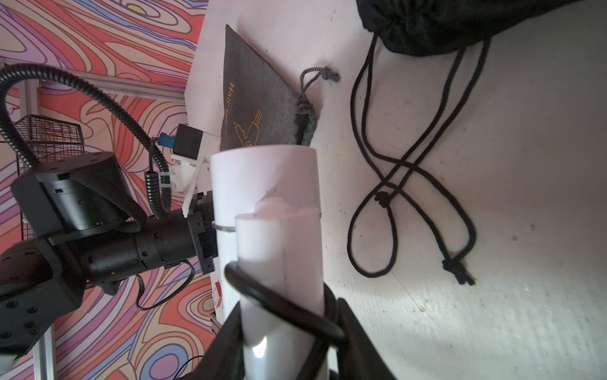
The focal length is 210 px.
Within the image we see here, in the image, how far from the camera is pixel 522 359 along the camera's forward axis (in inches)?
4.62

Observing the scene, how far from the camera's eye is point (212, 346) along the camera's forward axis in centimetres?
6.2

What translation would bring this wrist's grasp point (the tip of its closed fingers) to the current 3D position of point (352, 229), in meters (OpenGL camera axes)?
(0.056, 0.015, -0.110)

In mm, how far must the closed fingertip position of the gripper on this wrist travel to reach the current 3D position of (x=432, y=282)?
114

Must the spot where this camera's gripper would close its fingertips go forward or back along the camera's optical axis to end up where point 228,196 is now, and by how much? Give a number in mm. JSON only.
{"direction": "back", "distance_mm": 18}

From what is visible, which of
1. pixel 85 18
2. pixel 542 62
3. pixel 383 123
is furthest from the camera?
pixel 85 18

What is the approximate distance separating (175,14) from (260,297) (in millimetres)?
686

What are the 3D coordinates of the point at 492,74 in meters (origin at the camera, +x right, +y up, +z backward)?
(0.110, 0.059, -0.117)

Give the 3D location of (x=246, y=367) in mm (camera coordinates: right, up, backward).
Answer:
(-13, -47, -61)

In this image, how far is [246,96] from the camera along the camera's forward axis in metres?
0.345

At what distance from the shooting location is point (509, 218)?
11.7 centimetres

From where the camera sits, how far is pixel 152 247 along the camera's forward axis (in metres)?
0.232

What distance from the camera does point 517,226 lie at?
11.4 centimetres

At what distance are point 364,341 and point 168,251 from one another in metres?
0.239

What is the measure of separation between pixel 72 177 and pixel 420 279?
11.48 inches

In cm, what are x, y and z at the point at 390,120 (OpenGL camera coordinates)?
(7.6, 5.0, -16.5)

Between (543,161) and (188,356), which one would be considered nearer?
(543,161)

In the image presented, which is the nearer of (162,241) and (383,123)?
(383,123)

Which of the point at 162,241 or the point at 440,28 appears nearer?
the point at 440,28

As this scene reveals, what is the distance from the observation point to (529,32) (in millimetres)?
105

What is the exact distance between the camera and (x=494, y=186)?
120 millimetres

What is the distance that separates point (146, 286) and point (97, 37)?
25.16 inches

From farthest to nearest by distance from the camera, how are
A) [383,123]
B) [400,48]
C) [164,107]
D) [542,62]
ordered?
1. [164,107]
2. [383,123]
3. [400,48]
4. [542,62]

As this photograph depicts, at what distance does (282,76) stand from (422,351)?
0.297 m

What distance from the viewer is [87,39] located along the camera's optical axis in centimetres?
54.0

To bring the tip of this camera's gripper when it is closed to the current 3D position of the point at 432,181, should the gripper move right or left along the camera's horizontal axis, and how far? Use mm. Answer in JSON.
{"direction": "right", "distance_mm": 94}

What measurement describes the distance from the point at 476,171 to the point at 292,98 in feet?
0.644
